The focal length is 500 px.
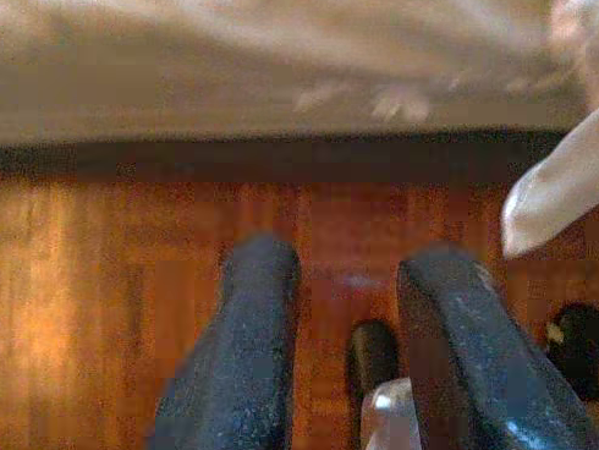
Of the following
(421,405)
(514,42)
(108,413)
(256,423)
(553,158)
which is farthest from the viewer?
(108,413)

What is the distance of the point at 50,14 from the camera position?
10.08 inches

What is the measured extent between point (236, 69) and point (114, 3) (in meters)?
0.07

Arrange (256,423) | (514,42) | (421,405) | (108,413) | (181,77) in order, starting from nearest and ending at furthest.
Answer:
(256,423) → (421,405) → (514,42) → (181,77) → (108,413)

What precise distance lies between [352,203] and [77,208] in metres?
0.38

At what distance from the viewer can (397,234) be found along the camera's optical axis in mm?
662

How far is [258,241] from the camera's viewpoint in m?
0.10

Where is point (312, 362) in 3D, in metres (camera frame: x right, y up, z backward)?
(0.017, -0.189, -0.668)

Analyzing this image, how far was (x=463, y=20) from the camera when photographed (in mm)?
253

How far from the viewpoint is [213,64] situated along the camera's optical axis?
0.28m

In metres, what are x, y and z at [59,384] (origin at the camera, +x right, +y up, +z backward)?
(-0.337, -0.224, -0.688)

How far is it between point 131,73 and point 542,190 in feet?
0.78

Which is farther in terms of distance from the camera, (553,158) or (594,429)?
(553,158)

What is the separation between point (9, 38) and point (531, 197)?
0.28 meters

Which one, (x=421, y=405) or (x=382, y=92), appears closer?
(x=421, y=405)

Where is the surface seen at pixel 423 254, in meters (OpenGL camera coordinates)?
(0.024, -0.006, -0.095)

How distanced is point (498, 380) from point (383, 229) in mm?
610

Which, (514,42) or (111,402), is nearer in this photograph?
(514,42)

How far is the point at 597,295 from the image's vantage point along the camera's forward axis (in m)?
0.67

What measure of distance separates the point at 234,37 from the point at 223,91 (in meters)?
0.06

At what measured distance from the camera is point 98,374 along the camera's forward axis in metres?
0.69

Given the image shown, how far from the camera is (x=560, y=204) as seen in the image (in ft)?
0.73

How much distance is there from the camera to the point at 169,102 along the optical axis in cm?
33.1
